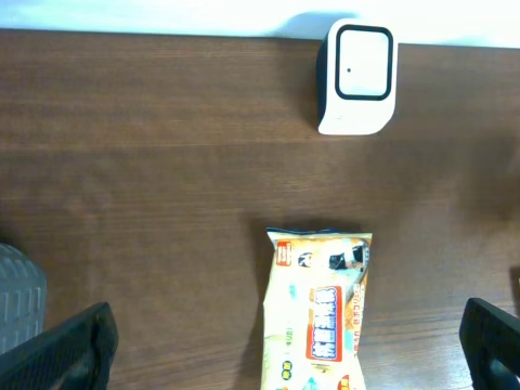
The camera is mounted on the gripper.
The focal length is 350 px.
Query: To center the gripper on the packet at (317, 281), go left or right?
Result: Right, as far as I can tell.
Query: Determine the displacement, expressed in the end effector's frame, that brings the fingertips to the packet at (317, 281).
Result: Go 3.0 cm to the right, 20.2 cm down and 26.1 cm forward.
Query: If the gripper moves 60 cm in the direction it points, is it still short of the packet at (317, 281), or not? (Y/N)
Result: N
